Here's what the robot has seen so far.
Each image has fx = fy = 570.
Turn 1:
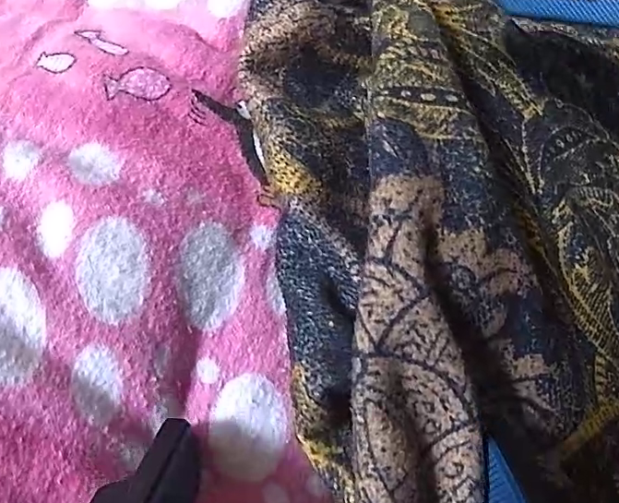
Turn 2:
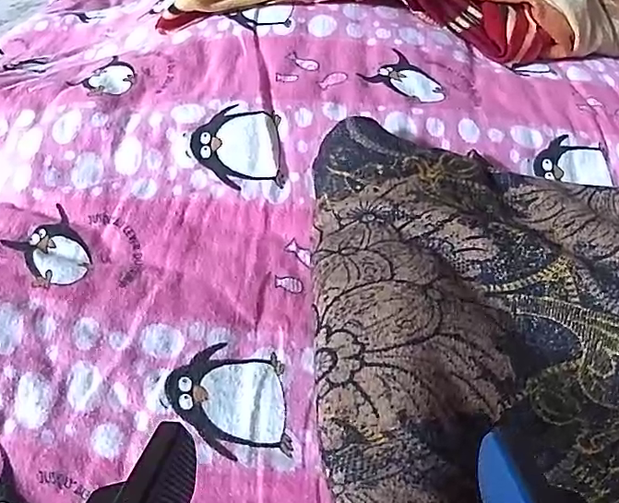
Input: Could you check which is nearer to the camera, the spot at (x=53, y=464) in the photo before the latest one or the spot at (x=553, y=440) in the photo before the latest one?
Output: The spot at (x=53, y=464) in the photo before the latest one, by the look of it.
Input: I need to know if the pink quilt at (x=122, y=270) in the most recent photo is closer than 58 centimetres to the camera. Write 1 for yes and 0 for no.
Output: 1
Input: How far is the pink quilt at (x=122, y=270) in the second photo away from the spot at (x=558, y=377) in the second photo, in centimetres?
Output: My estimate is 20.0 centimetres.
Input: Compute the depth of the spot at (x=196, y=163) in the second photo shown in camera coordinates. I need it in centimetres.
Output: Looks like 30.0 centimetres.
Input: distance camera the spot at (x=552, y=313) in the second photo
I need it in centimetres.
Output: 21.5 centimetres or so.
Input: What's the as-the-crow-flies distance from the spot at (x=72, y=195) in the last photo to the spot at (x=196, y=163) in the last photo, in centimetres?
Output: I get 7.0 centimetres.
